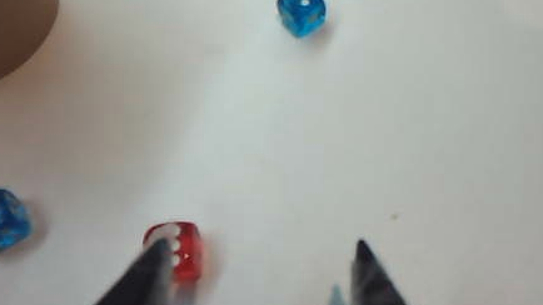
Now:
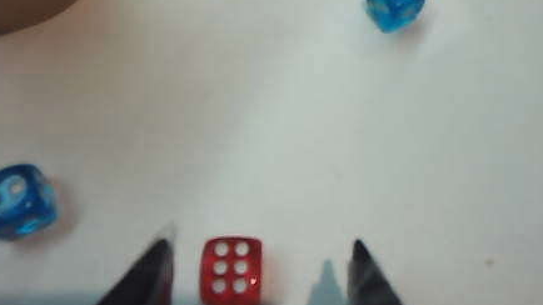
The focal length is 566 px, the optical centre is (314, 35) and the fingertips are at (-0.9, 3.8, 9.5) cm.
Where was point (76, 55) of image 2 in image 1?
[39, 96]
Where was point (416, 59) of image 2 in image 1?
[325, 58]
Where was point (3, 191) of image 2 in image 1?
out of view
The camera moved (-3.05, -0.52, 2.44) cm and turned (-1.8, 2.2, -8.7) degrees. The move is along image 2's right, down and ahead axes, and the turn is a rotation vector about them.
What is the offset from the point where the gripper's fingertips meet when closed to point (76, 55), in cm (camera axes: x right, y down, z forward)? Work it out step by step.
In image 1: (39, 96)
Lens distortion: small
With the camera's turn undone = (39, 96) rotated by (1.8, -2.2, 8.7) degrees = (7, 34)
Shift in x = 7 - 76 = -69 px
Pixels from centre = 7 - 314 = -307 px
Depth = (focal length · move right - pixels from centre · move ahead) / shift = (566 · (-3.05) - (-307) · 2.44) / (-69) = (-1726.3 - (-749.08)) / (-69) = -977.22 / (-69) = 14.2 cm
Right of the camera = (x - centre x) · depth / focal length = (76 - 314) · 14.2 / 566 = -6.0 cm
Down from the camera = (y - centre y) · depth / focal length = (55 - 35) · 14.2 / 566 = 0.5 cm
Offset = (right, down, depth) - fingertips = (-6.0, 0.5, 14.2) - (-0.9, 3.8, 9.5) = (-5.1, -3.3, 4.7) cm
Between the fingers? no
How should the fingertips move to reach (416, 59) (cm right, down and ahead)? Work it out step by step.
In image 1: (325, 58)
Lens distortion: small
With the camera's turn undone = (325, 58) rotated by (1.8, -2.2, 8.7) degrees = (301, 40)
Shift in x = 301 - 416 = -115 px
Pixels from centre = 301 - 314 = -13 px
Depth = (focal length · move right - pixels from centre · move ahead) / shift = (566 · (-3.05) - (-13) · 2.44) / (-115) = (-1726.3 - (-31.72)) / (-115) = -1694.58 / (-115) = 14.7 cm
Right of the camera = (x - centre x) · depth / focal length = (416 - 314) · 14.7 / 566 = 2.6 cm
Down from the camera = (y - centre y) · depth / focal length = (59 - 35) · 14.7 / 566 = 0.6 cm
Offset = (right, down, depth) - fingertips = (2.6, 0.6, 14.7) - (-0.9, 3.8, 9.5) = (3.5, -3.2, 5.2) cm
Between the fingers? no
